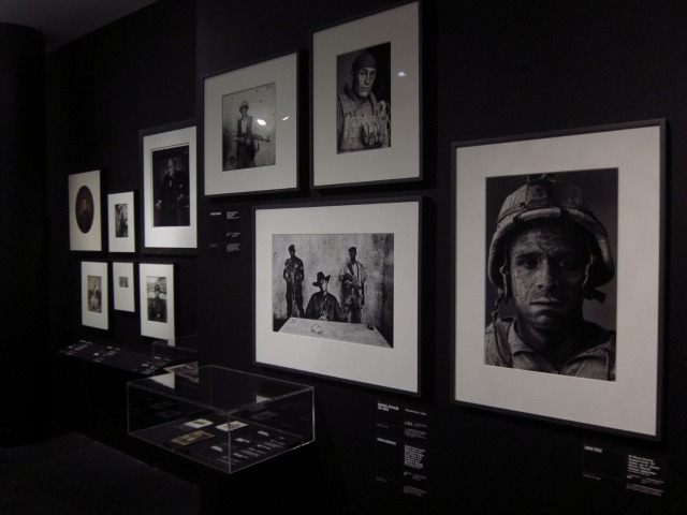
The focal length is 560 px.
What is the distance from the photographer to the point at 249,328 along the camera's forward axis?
3.09 meters

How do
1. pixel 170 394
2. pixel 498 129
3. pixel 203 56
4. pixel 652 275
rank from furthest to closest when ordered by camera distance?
1. pixel 203 56
2. pixel 170 394
3. pixel 498 129
4. pixel 652 275

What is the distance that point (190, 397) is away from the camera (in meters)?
2.61

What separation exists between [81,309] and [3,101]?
205cm

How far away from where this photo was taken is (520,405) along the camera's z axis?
2.14 m

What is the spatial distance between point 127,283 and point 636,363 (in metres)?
4.13

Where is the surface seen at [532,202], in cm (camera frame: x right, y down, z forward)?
(71, -21, 210)

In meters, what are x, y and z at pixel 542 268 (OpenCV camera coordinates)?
(0.74, 0.04, 2.08)

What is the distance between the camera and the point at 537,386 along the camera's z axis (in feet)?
6.89

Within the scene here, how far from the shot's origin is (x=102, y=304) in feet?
17.0

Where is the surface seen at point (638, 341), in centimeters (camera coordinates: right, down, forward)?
(99, 28, 189)

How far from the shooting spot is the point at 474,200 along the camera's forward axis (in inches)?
88.2

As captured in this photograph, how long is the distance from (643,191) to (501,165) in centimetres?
51

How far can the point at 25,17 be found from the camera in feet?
16.3

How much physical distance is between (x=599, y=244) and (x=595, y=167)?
0.87ft

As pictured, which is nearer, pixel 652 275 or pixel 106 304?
pixel 652 275

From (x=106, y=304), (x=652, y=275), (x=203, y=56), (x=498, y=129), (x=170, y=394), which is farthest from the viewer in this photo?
(x=106, y=304)

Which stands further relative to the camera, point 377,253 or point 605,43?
point 377,253

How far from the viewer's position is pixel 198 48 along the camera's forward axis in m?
3.35

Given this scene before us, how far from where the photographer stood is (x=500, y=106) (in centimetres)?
222

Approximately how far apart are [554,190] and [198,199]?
2082 mm

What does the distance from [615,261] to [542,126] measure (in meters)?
0.57

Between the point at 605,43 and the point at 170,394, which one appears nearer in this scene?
the point at 605,43
